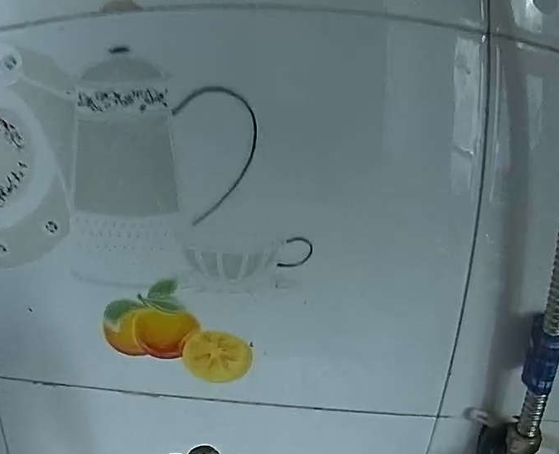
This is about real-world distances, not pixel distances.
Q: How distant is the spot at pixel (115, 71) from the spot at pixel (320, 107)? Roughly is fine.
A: ~12 cm.
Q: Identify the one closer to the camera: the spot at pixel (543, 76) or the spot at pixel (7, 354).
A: The spot at pixel (543, 76).
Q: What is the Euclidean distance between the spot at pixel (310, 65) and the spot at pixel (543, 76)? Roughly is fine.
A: ~14 cm.
